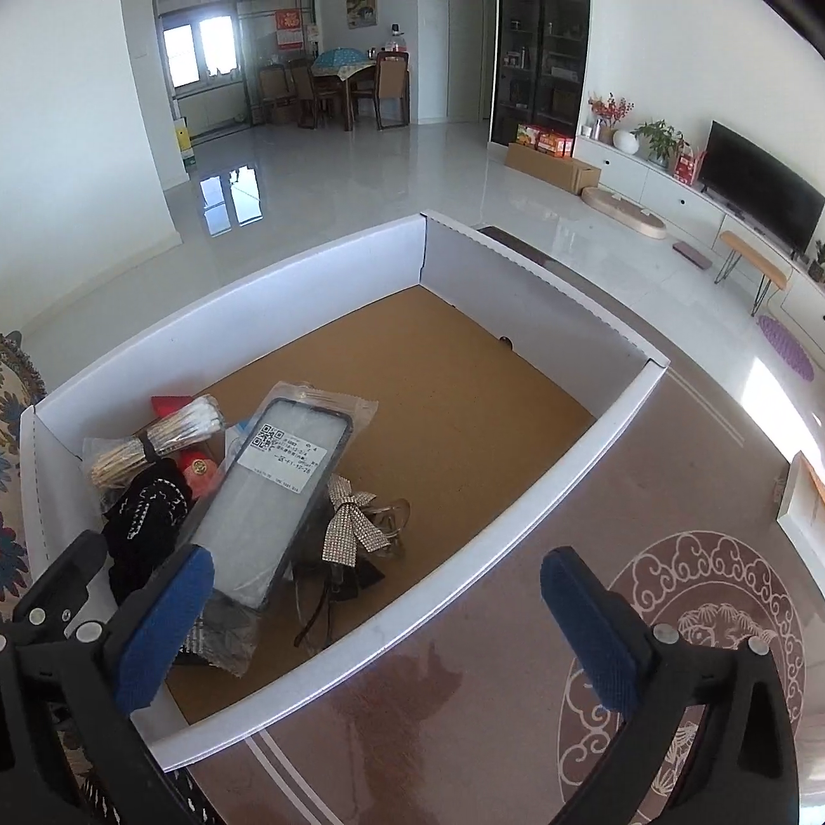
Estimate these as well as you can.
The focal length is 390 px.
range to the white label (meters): 0.278
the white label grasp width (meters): 0.037
